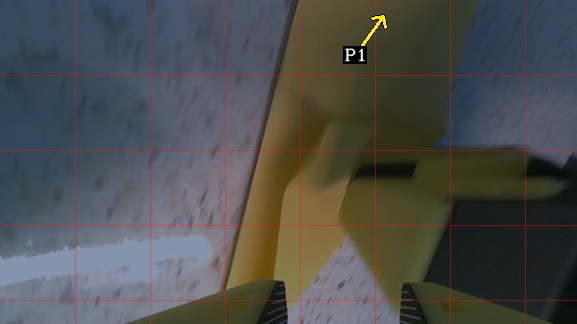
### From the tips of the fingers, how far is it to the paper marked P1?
The paper marked P1 is 10.0 cm away.

